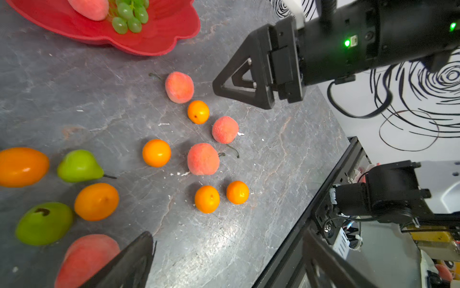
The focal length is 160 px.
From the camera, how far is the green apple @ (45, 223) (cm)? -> 12.6 cm
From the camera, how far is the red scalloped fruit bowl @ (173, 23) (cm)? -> 27.5 cm
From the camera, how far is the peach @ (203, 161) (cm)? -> 20.5 cm
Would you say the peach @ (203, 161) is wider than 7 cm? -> No
